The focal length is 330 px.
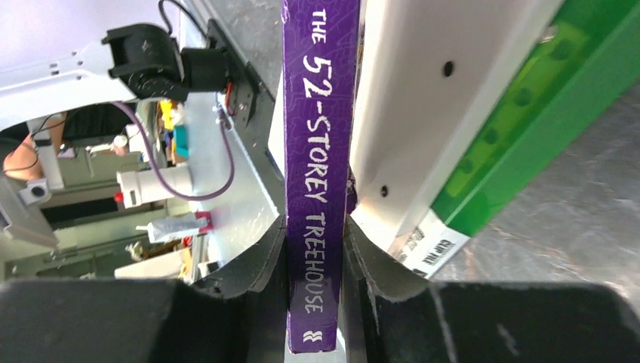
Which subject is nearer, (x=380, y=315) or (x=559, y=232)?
(x=380, y=315)

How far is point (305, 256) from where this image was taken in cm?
11.4

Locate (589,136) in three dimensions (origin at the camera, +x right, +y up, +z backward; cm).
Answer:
(12.3, 2.1, -14.7)

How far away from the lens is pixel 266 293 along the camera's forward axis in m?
0.07

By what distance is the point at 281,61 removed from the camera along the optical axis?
0.37m

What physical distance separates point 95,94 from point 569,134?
1.567 ft

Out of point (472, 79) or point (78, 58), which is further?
point (78, 58)

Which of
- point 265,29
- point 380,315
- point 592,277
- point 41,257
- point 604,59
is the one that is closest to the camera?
point 380,315

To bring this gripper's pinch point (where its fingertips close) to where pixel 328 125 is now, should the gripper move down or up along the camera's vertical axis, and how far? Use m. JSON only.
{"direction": "up", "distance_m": 0.033}

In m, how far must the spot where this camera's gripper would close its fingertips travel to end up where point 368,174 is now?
0.10

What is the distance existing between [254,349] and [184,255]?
3691mm

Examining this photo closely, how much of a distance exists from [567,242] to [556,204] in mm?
19

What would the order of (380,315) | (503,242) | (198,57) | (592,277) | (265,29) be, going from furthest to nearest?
1. (198,57)
2. (265,29)
3. (503,242)
4. (592,277)
5. (380,315)

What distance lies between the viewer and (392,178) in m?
0.21

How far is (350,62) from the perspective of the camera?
0.09 m

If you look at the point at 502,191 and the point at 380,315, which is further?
the point at 502,191

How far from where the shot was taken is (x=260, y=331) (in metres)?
0.07

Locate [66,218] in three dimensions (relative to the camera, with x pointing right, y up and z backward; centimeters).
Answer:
(-350.0, -50.3, -449.6)

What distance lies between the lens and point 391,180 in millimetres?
213

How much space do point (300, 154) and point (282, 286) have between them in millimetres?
42

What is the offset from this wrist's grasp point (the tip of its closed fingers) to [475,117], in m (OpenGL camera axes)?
(0.081, 0.049, -0.014)

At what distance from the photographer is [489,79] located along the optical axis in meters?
0.15

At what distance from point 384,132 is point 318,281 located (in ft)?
0.42

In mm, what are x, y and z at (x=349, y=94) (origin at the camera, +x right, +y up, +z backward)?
(9, 25, -93)

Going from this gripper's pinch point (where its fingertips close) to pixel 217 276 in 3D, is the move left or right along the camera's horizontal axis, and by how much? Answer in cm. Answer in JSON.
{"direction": "left", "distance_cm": 2.3}

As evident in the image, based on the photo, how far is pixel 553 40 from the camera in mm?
143

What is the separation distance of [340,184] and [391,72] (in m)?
0.13
